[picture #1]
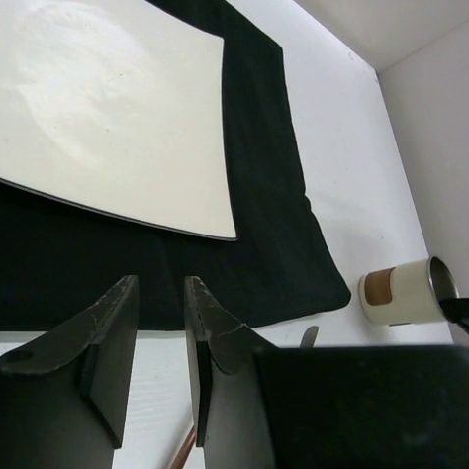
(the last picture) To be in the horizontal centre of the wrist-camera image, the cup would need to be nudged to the left.
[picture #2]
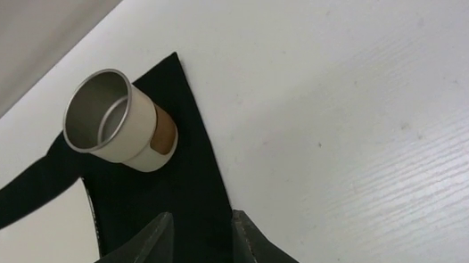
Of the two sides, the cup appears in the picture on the left.
